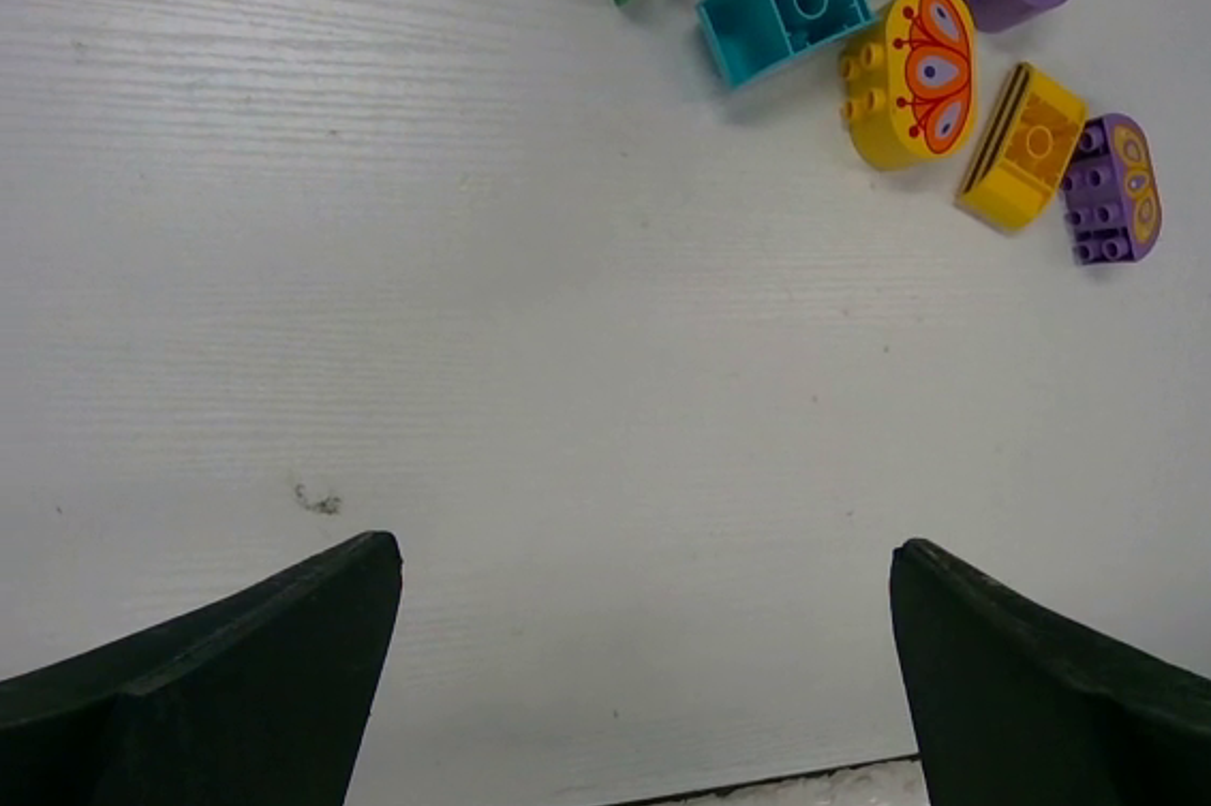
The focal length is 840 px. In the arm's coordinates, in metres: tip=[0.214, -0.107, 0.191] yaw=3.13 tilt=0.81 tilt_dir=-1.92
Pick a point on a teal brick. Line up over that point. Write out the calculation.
Teal brick: at (786, 5)
Spot straight below the gripper: (501, 443)
Offset right in the image ≈ 0.092 m
Offset up in the image ≈ 0.154 m
Image right, in the arm's axes = (cos(yaw), sin(yaw)) = (cos(3.13), sin(3.13)) = (-1.000, 0.012)
Image up, in the arm's axes = (-sin(yaw), cos(yaw)) = (-0.012, -1.000)
Move = offset right × image right + offset up × image up = 0.092 × (-1.000, 0.012) + 0.154 × (-0.012, -1.000) = (-0.094, -0.153) m
New position = tip + move = (0.214, -0.107) + (-0.094, -0.153) = (0.120, -0.260) m
Length of the move = √((-0.094)² + (-0.153)²) = 0.180 m
Lined up before moving (within 0.02 m)? 0.180 ≥ 0.02, so no
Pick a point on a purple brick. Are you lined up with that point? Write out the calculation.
Purple brick: at (1111, 189)
Spot straight below the gripper: (501, 443)
Offset right in the image ≈ 0.248 m
Offset up in the image ≈ 0.104 m
Image right, in the arm's axes = (cos(yaw), sin(yaw)) = (cos(3.13), sin(3.13)) = (-1.000, 0.012)
Image up, in the arm's axes = (-sin(yaw), cos(yaw)) = (-0.012, -1.000)
Move = offset right × image right + offset up × image up = 0.248 × (-1.000, 0.012) + 0.104 × (-0.012, -1.000) = (-0.249, -0.101) m
New position = tip + move = (0.214, -0.107) + (-0.249, -0.101) = (-0.035, -0.208) m
Length of the move = √((-0.249)² + (-0.101)²) = 0.269 m
Lined up (within 0.02 m)? 0.269 ≥ 0.02, so no
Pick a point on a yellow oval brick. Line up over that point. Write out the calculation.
Yellow oval brick: at (914, 78)
Spot straight below the gripper: (501, 443)
Offset right in the image ≈ 0.148 m
Offset up in the image ≈ 0.138 m
Image right, in the arm's axes = (cos(yaw), sin(yaw)) = (cos(3.13), sin(3.13)) = (-1.000, 0.012)
Image up, in the arm's axes = (-sin(yaw), cos(yaw)) = (-0.012, -1.000)
Move = offset right × image right + offset up × image up = 0.148 × (-1.000, 0.012) + 0.138 × (-0.012, -1.000) = (-0.150, -0.136) m
New position = tip + move = (0.214, -0.107) + (-0.150, -0.136) = (0.064, -0.243) m
Length of the move = √((-0.150)² + (-0.136)²) = 0.202 m
Lined up before moving (within 0.02 m)? 0.202 ≥ 0.02, so no
